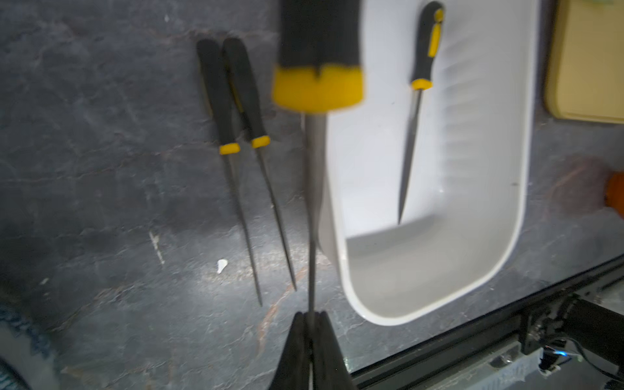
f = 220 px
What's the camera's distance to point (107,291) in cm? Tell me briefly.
Roughly 14.0 centimeters from the viewpoint.
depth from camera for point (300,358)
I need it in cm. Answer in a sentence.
I'd estimate 6.6 centimeters.
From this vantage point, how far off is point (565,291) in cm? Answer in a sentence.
I'd estimate 34.4 centimeters.
